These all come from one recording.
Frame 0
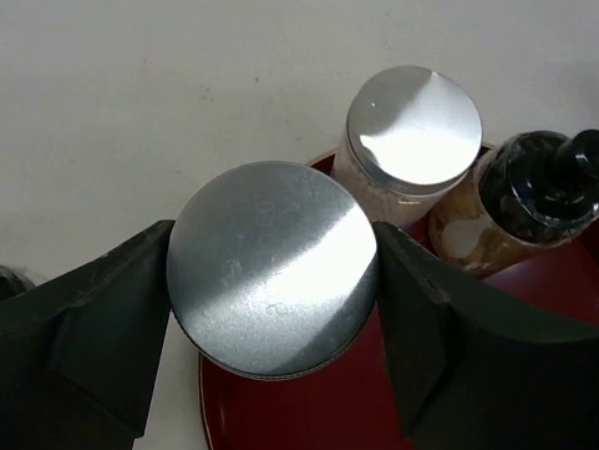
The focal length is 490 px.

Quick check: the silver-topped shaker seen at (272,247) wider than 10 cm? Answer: No
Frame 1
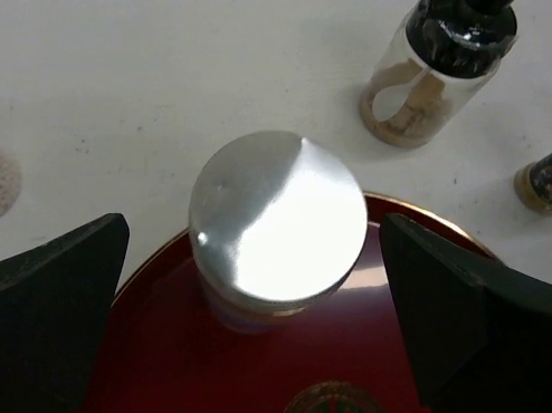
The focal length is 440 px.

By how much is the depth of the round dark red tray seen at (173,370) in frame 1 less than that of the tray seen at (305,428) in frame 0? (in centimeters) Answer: 4.8 cm
